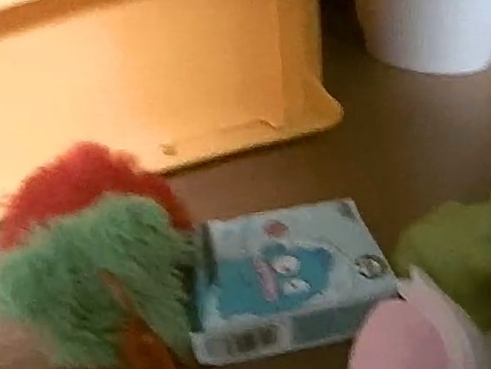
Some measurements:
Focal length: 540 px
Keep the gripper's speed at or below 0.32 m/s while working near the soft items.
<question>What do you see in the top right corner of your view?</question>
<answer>It is the lower part of a white, rounded container, like a cup or a pot.</answer>
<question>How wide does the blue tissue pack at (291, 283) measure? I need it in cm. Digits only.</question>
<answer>6.7</answer>
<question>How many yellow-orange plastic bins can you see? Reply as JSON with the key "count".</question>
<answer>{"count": 1}</answer>
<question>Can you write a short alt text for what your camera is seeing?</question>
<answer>A light blue box with a cartoon character on it lies on a brown surface beside fluffy red and green items.</answer>
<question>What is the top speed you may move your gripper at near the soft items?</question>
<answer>I may move my gripper at up to 0.32 m/s near the soft items.</answer>
